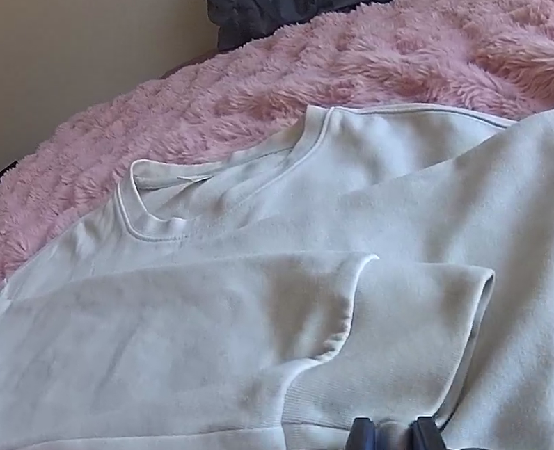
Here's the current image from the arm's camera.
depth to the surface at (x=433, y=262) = 220 millimetres.
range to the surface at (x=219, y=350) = 230 millimetres.
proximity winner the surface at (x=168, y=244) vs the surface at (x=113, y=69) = The surface at (x=168, y=244).
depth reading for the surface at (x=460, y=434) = 144 millimetres.
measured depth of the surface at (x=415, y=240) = 237 millimetres.
